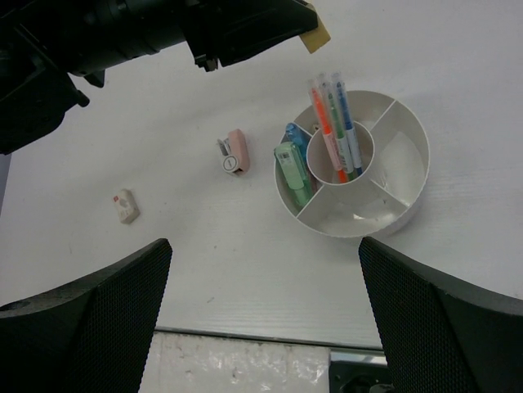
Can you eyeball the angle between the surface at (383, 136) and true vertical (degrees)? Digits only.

11

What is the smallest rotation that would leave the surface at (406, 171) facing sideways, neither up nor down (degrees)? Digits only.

81

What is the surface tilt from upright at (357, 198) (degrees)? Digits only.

5

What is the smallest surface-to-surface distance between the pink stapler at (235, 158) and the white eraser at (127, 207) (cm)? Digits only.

18.5

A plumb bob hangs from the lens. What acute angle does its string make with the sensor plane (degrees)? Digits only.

61

